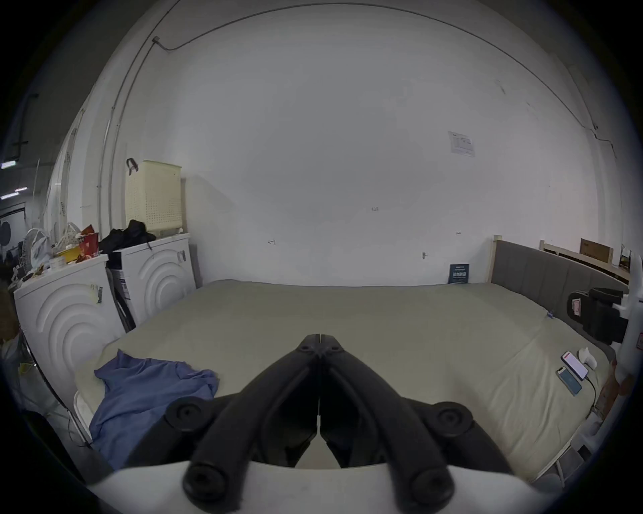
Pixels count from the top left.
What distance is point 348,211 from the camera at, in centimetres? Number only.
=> 109.7
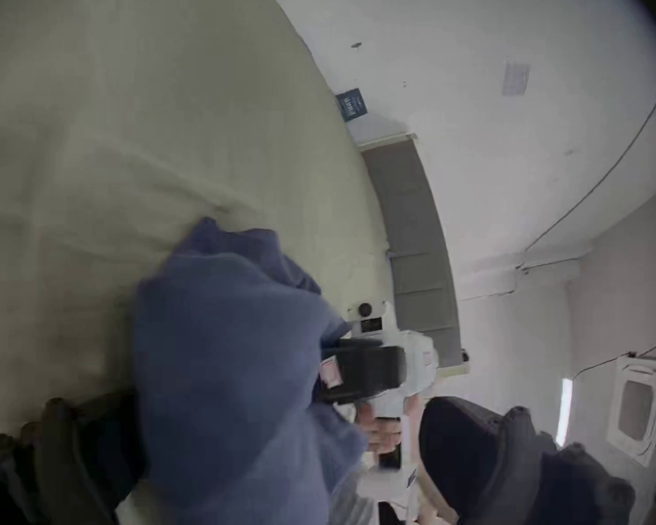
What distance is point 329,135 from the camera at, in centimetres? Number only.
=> 49.0
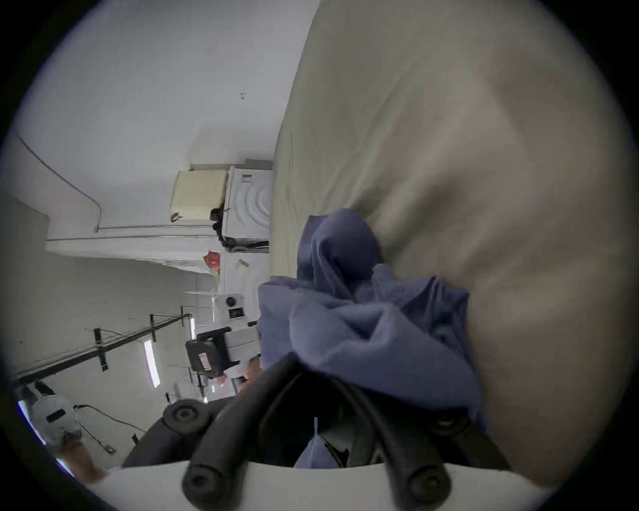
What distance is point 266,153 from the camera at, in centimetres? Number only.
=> 129.6
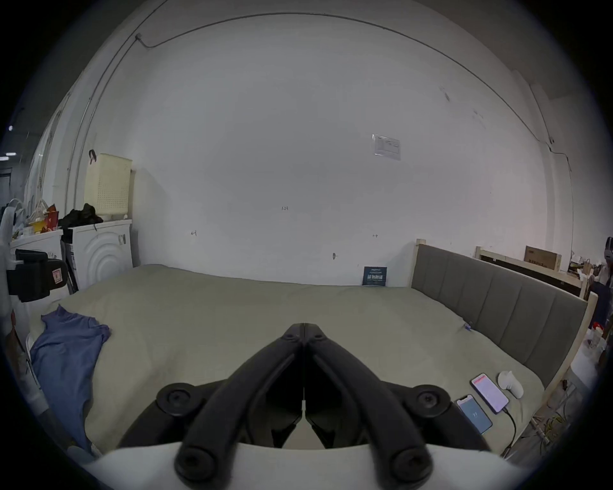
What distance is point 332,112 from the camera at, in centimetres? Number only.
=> 101.8
